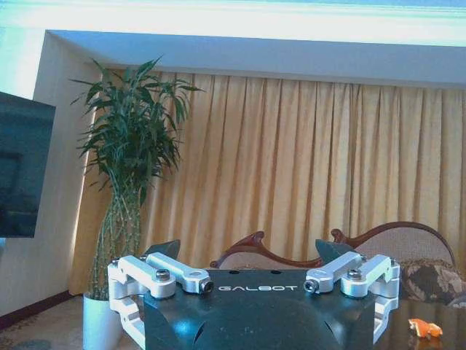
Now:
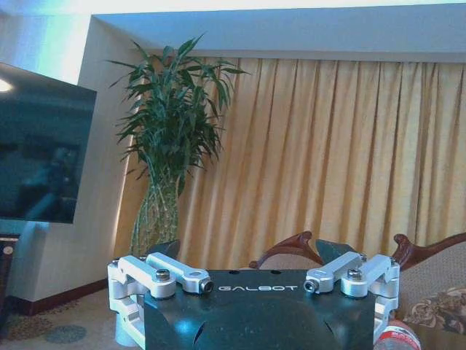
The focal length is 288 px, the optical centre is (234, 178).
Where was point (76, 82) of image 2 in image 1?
[31, 97]
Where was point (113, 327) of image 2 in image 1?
[79, 336]
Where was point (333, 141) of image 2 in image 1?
[279, 151]
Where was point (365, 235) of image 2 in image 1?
[309, 231]
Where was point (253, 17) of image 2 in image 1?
[207, 42]
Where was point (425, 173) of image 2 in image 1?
[355, 176]
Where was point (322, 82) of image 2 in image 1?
[268, 97]
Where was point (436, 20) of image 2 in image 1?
[355, 53]
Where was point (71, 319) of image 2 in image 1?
[33, 334]
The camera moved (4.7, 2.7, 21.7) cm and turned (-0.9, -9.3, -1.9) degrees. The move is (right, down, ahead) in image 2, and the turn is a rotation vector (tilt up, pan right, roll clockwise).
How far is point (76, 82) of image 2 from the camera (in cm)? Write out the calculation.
Same point in image 1: (31, 97)
Lens distortion: small
Corrected for the turn = (31, 97) rotated by (0.9, 9.3, 1.9) degrees = (96, 94)
Parallax in x = 96 - 76 = 20 px
Pixels from centre = 96 - 234 = -138 px
Depth = (focal length * move right - pixels from centre * move ahead) / parallax = (288 * 4.7 - (-138) * 21.7) / 20 = (1353.6 - (-2994.6)) / 20 = 4348.2 / 20 = 217.4 cm
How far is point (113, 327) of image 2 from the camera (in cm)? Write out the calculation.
Same point in image 1: (79, 336)
Lens distortion: small
Corrected for the turn = (79, 336) rotated by (0.9, 9.3, 1.9) degrees = (131, 315)
Parallax in x = 131 - 113 = 18 px
Pixels from centre = 131 - 234 = -103 px
Depth = (focal length * move right - pixels from centre * move ahead) / parallax = (288 * 4.7 - (-103) * 21.7) / 18 = (1353.6 - (-2235.1)) / 18 = 3588.7 / 18 = 199.4 cm
